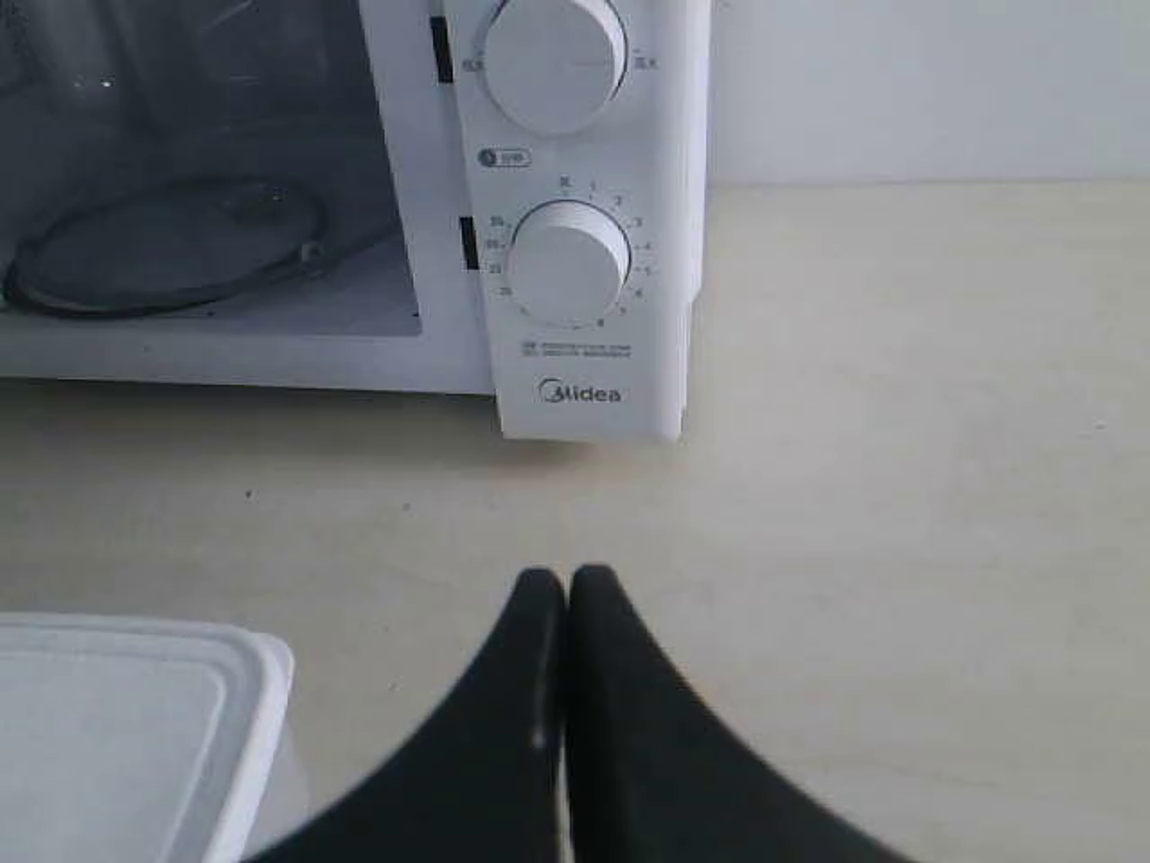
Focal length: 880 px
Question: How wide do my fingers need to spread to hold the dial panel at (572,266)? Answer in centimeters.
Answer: 4.4 cm.

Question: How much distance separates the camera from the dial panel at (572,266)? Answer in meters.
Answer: 0.323 m.

